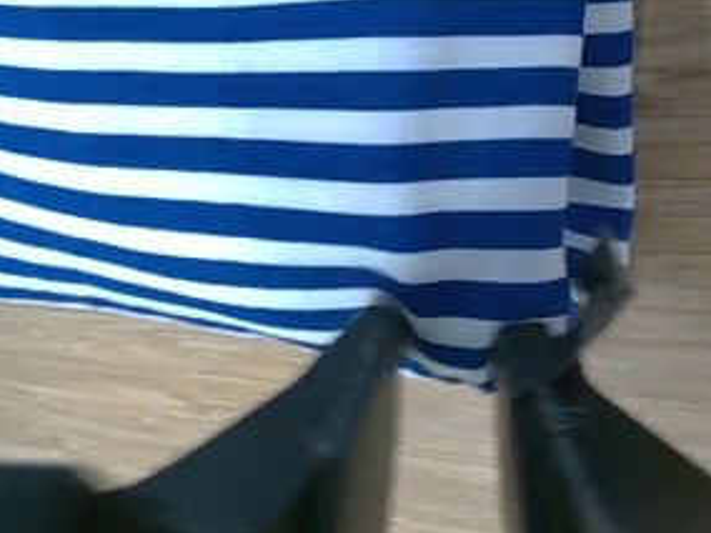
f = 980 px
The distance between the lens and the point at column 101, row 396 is 25 cm.
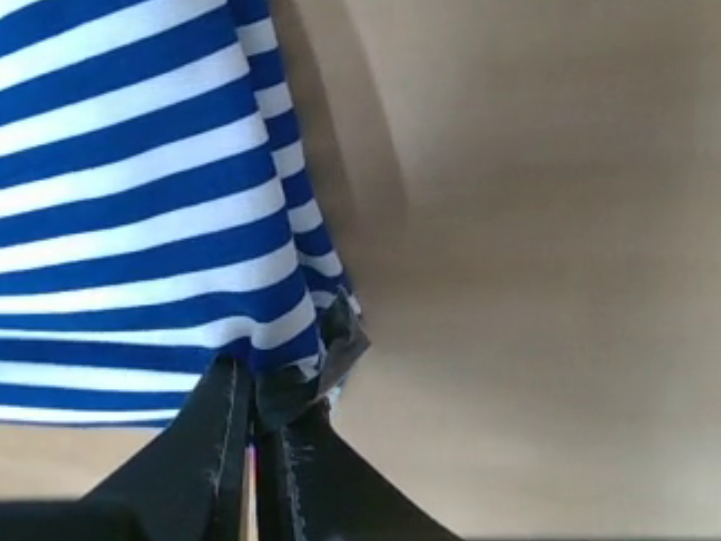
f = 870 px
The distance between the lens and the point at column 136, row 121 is 14 cm.
